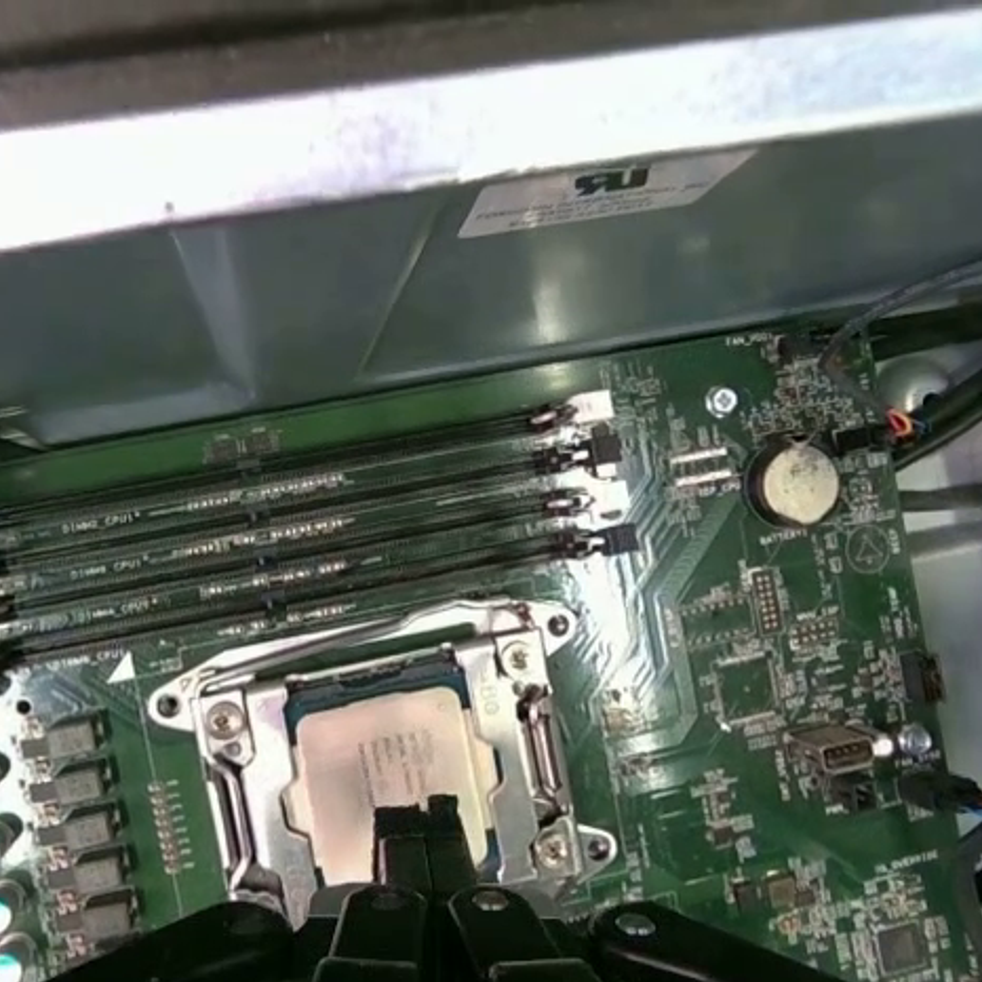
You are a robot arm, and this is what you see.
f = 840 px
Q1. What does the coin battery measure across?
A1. approx. 0.9 inches

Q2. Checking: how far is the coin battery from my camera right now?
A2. approx. 8.1 inches

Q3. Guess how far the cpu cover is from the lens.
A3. approx. 7.7 inches

